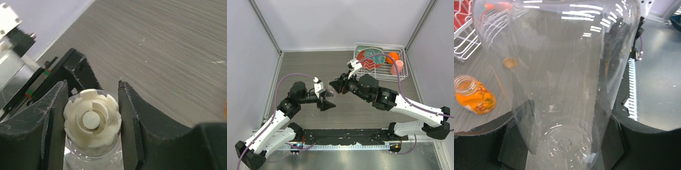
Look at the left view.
[request] depth of the cream-white cap at (91, 119)
(A) 0.03 meters (B) 0.06 meters (C) 0.12 meters (D) 0.02 meters
[reply] (C)
[request] What gripper opening do I need for the cream-white cap at (91, 119)?
(A) 0.06 meters (B) 0.03 meters
[reply] (B)
